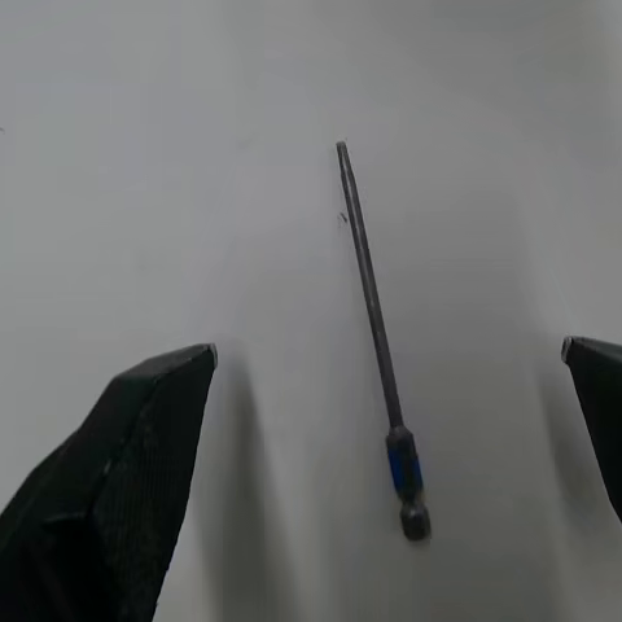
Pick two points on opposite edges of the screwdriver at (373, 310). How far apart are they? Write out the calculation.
Physical size: about 9.6 cm
Edges: (340, 141), (419, 539)
Size in pixels = sqrt((419 - 340)^2 + (539 - 141)^2) = 406 px
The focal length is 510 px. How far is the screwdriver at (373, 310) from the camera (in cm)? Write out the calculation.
Distance from the camera = focal length * physical size / size in pixels = 510 * 9.6 / 406 = 12.1 cm
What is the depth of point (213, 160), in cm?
12.6
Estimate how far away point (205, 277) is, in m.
0.123
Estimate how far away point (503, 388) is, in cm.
12.1
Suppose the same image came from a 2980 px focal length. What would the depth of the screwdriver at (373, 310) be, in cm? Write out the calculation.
Distance from the camera = focal length * physical size / size in pixels = 2980 * 9.6 / 406 = 70.5 cm
